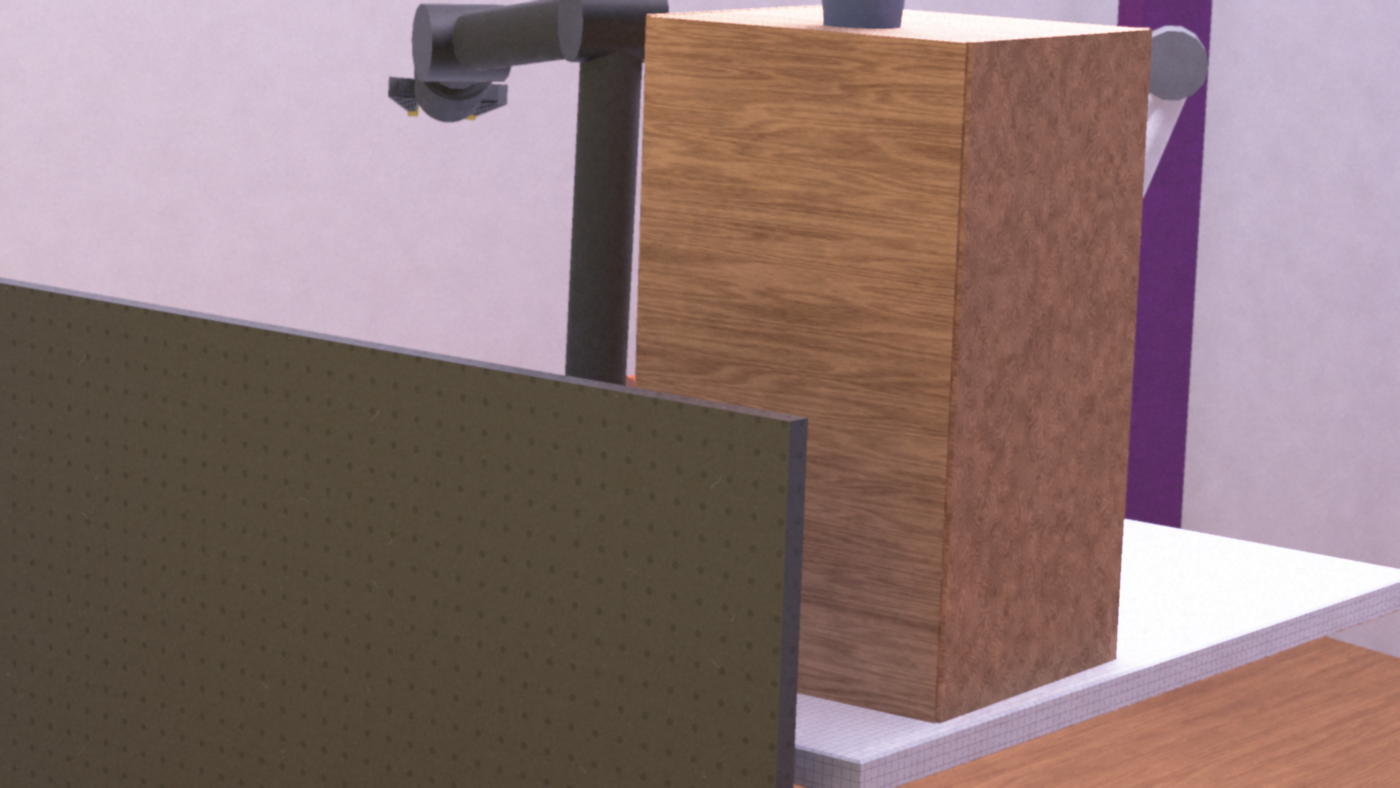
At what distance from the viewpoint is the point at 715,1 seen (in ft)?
20.373

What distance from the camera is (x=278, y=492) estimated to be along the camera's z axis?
2588 mm

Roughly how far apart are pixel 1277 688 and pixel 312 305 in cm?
179.0

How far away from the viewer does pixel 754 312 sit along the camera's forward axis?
8.427ft

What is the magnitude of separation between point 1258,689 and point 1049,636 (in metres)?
3.377

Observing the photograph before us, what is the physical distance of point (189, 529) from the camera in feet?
8.709

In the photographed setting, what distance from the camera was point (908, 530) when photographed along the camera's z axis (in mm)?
2509

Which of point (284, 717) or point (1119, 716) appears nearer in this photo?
point (284, 717)

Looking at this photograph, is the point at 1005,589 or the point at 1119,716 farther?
the point at 1119,716

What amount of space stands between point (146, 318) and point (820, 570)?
22.14 inches

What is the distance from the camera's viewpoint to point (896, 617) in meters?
2.525

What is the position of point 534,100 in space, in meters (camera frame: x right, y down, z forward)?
(-0.291, -0.516, 6.011)

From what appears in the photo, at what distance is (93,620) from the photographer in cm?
273.8

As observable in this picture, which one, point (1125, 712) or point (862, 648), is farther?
point (1125, 712)

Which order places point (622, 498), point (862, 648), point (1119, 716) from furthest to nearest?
point (1119, 716)
point (862, 648)
point (622, 498)

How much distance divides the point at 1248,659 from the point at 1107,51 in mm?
563

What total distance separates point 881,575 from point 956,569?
0.058 m

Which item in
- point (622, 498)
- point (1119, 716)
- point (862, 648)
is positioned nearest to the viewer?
point (622, 498)

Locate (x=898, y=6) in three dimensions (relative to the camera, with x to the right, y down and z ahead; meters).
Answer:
(0.148, -0.288, 2.544)

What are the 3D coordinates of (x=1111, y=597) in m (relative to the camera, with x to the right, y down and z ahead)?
(0.325, 0.161, 2.703)

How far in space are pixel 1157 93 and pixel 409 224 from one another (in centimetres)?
291.0

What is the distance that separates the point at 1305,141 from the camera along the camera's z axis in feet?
20.544

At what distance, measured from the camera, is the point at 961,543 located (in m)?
2.508
